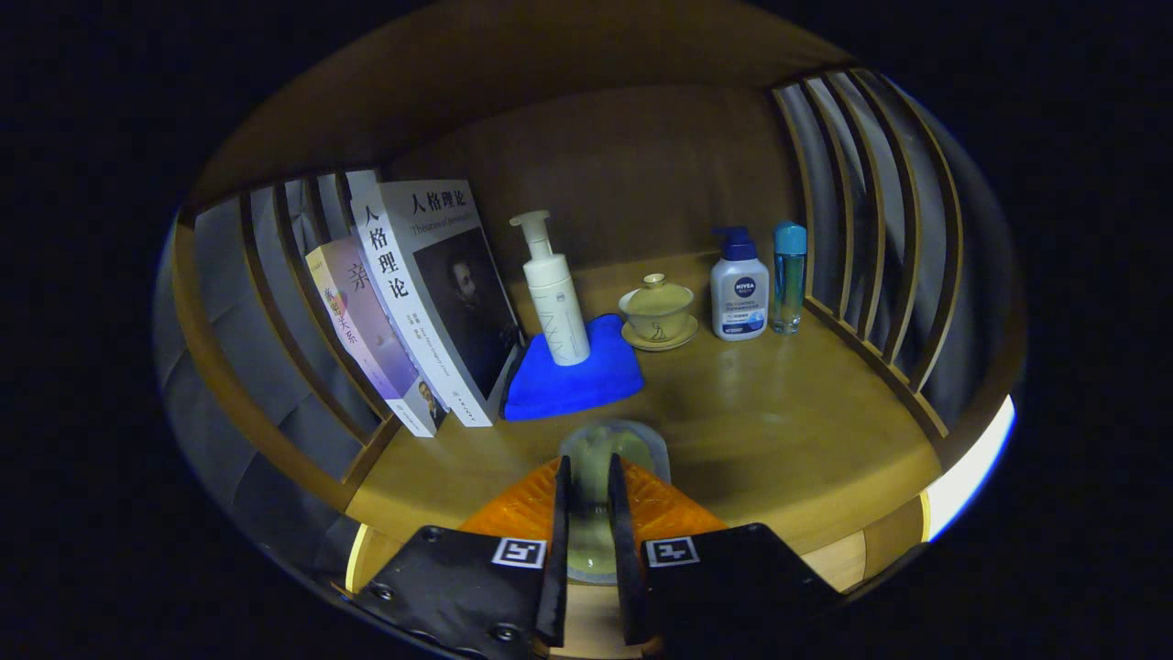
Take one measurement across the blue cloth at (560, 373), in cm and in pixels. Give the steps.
Physical size ≈ 13.1 cm
Opposite edges: (507, 390), (633, 350)
Size in pixels = √((633 − 507)² + (390 − 350)²) = 132 px
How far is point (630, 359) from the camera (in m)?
0.286
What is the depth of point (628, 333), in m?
0.339
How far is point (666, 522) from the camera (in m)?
0.082
